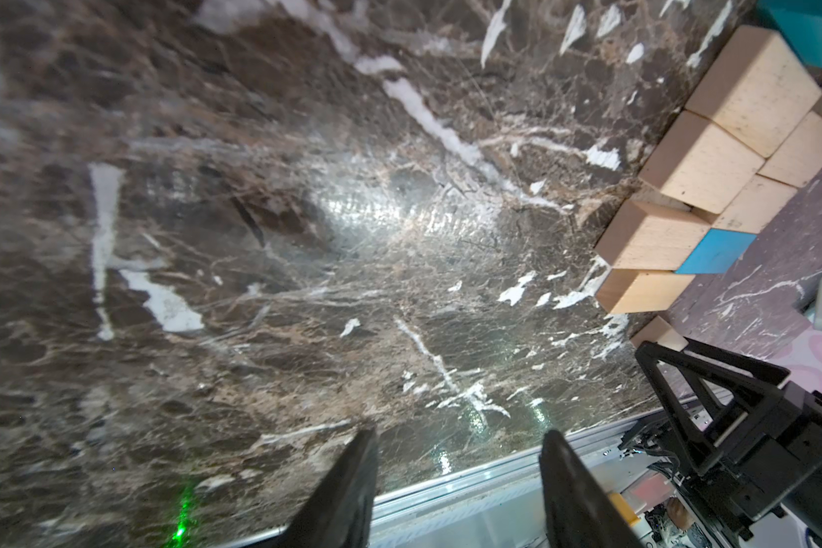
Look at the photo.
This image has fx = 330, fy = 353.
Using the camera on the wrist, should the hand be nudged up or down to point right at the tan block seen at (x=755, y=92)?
Up.
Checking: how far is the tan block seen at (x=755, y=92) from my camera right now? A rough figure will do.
13 cm.
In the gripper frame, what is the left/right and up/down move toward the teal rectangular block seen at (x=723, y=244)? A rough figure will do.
Right: 15 cm, up: 1 cm.
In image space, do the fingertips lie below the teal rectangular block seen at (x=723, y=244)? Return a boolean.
True.
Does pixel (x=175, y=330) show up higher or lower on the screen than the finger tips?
Higher.
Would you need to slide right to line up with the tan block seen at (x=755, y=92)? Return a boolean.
True
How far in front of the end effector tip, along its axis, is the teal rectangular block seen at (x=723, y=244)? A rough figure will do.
12 cm.
